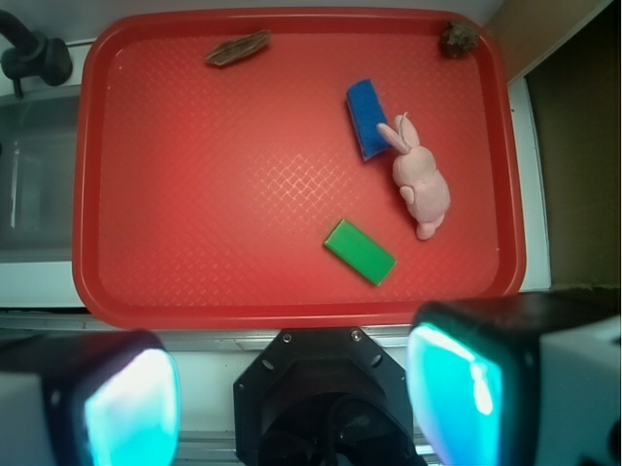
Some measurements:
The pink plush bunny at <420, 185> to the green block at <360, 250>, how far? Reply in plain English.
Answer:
~3.0 inches
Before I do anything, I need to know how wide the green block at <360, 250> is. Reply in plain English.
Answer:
1.2 inches wide.
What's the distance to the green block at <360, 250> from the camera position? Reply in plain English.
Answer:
11.3 inches.
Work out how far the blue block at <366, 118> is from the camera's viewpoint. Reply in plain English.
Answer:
Estimated at 11.6 inches.
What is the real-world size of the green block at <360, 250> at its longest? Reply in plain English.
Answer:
2.5 inches end to end.
